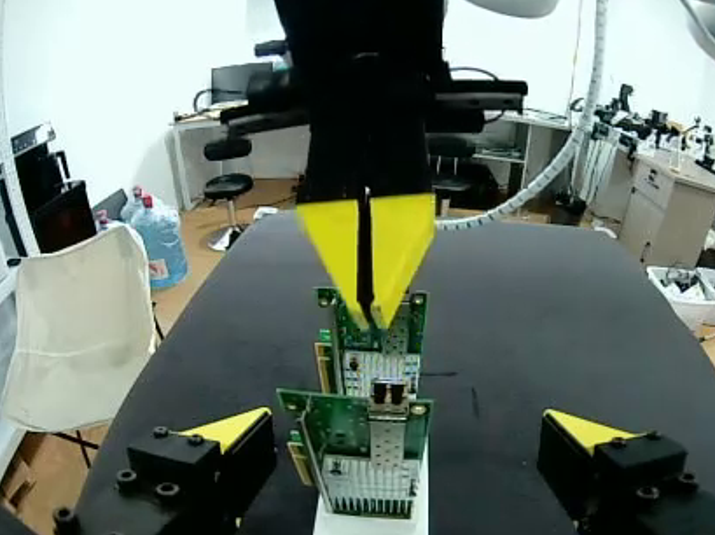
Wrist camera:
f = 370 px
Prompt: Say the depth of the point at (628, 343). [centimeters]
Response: 35.0 centimetres.

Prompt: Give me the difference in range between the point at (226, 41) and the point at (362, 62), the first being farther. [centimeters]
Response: 248.9 centimetres.

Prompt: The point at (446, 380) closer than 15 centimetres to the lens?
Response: No.

